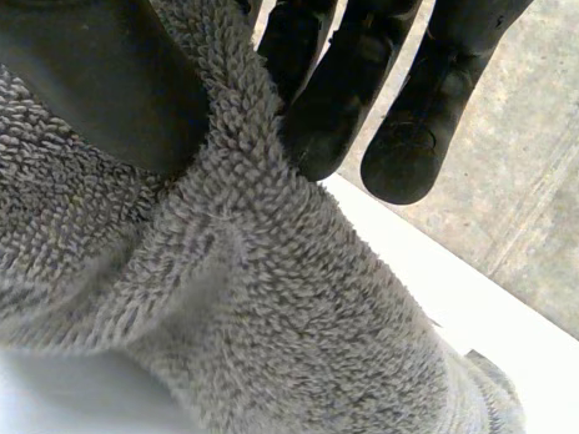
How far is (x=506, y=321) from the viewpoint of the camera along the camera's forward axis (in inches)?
19.52

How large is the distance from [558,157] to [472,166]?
0.284 feet

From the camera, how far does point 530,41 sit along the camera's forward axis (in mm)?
537

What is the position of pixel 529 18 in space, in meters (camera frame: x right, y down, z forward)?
(0.253, -0.211, 0.537)

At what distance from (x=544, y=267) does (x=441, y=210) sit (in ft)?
0.413

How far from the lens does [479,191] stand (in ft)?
1.909

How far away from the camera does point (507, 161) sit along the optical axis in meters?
0.562

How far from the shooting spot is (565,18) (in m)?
0.517

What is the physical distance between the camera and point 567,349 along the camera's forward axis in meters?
0.497

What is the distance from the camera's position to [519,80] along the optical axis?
54.7 centimetres

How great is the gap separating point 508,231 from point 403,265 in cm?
14.0

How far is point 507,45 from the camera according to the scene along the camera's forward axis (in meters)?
0.553

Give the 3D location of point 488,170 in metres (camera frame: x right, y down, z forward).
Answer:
(0.223, -0.053, 0.574)

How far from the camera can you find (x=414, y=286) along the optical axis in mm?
483

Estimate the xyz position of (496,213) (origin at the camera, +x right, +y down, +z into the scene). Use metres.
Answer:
(0.230, -0.004, 0.572)
